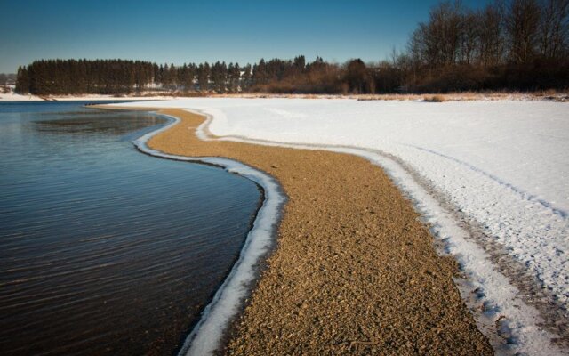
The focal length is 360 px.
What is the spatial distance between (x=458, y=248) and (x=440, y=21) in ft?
221

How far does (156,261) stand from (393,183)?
20.4 feet

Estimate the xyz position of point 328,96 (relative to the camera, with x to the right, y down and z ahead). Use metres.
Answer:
(7.37, -13.62, 60.31)

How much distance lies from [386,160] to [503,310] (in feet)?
28.1

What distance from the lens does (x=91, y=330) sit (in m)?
3.94

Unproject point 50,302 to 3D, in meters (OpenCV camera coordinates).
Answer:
(-2.92, 1.55, 4.50)

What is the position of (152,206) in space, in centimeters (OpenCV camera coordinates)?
(-308, 65, 840)

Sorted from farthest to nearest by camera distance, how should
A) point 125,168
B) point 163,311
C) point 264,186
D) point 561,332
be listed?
point 125,168 > point 264,186 > point 163,311 > point 561,332

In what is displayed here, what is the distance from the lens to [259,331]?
3.73 m

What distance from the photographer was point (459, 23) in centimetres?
6028

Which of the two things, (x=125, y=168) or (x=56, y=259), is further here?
(x=125, y=168)

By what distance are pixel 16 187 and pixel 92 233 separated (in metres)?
5.28

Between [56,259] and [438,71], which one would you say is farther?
[438,71]

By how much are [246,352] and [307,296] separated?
3.62 feet

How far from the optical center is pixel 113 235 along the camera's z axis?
6.59m

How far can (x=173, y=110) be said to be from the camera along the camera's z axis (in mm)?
46438

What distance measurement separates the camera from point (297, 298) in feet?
14.1

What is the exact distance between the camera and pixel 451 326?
369cm

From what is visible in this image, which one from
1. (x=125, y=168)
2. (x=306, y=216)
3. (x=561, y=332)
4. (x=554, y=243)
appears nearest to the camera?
(x=561, y=332)

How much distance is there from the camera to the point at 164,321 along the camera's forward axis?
4059 millimetres

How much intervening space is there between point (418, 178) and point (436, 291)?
5.76 meters

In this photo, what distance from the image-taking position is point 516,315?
12.6 ft

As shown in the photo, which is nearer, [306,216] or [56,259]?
[56,259]
